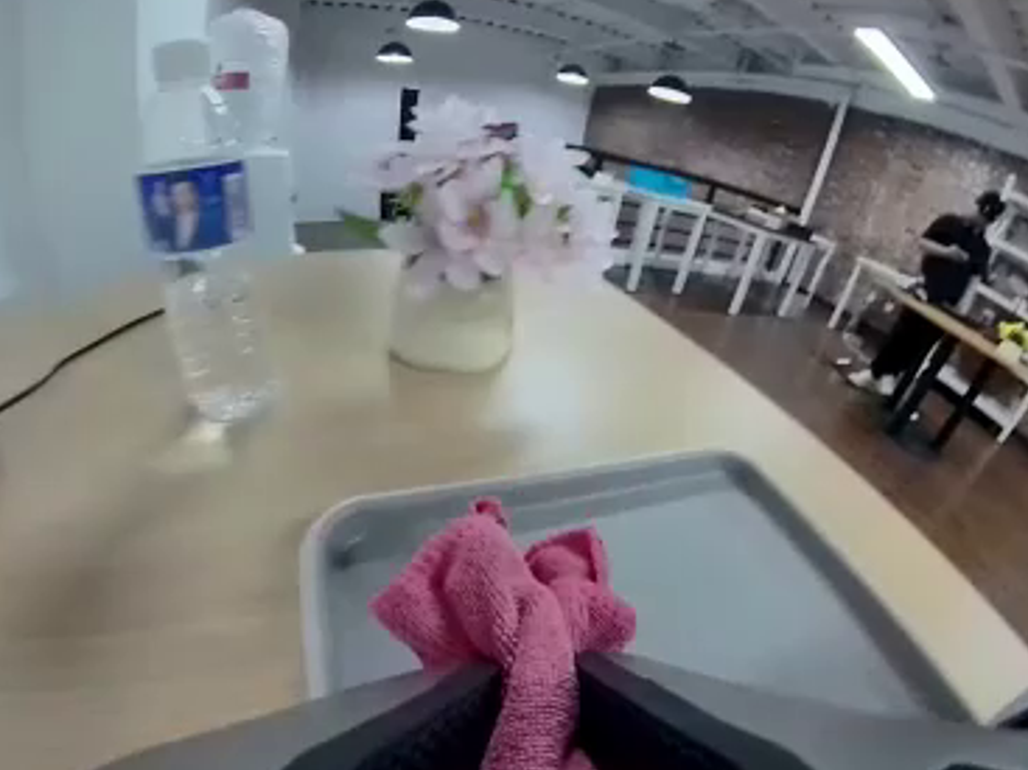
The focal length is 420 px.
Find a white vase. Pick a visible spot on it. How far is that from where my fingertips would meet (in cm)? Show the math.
Where the fingertips would meet: pixel (556, 638), depth ~ 11.0 cm
White vase: pixel (452, 329), depth ~ 31.5 cm
Ahead = object depth - fingertip depth = 31.5 - 11.0 = 20.5 cm
Right of the fingertips ~ -6.5 cm
Down from the fingertips ~ -14.2 cm
Total distance = sqrt(ahead**2 + right**2 + down**2) = sqrt(20.5**2 + (-6.5)**2 + (-14.2)**2) = 25.8 cm
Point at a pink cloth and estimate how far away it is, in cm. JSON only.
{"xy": [514, 617], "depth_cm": 10.4}
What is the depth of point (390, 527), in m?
0.19
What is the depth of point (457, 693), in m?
0.08
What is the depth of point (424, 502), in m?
0.19
